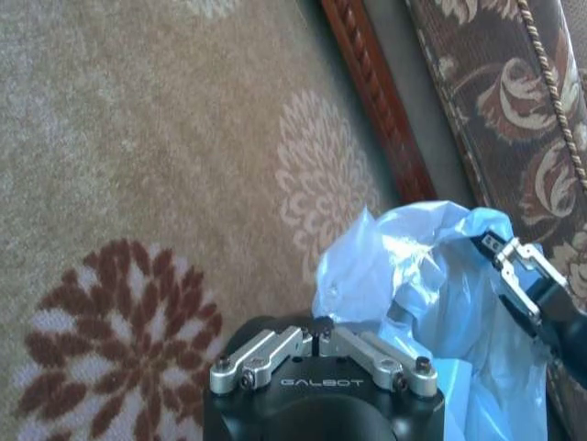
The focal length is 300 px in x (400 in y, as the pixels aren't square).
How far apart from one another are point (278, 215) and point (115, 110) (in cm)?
27.9

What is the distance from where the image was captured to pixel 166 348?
0.356 meters

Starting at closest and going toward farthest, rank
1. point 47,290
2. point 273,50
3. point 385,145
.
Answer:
point 47,290, point 273,50, point 385,145

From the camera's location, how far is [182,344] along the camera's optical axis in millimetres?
371

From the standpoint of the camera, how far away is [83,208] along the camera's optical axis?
0.323 metres

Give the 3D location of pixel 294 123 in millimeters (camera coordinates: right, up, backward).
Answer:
(-7, 164, -653)

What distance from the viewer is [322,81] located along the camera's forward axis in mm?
786

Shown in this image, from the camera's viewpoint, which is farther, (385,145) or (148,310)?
(385,145)

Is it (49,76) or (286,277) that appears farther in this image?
(286,277)

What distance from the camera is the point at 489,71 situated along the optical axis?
0.570 metres

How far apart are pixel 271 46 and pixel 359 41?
21.1 centimetres

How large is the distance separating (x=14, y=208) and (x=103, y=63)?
167mm

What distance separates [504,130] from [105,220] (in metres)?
0.701

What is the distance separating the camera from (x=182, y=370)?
1.195 ft

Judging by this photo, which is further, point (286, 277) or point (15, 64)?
point (286, 277)

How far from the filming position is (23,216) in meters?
0.284

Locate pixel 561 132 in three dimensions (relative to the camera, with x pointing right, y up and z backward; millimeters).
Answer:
(513, 132, -578)

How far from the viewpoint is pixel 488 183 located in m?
0.648

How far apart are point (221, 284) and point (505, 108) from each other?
0.591 meters

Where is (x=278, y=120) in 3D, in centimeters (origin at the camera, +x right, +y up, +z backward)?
(-4.0, 15.7, -61.1)

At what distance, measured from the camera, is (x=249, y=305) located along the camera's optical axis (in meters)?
0.459

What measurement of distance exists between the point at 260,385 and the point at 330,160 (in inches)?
24.78

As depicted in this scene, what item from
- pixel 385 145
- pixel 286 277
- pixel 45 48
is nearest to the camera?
pixel 45 48
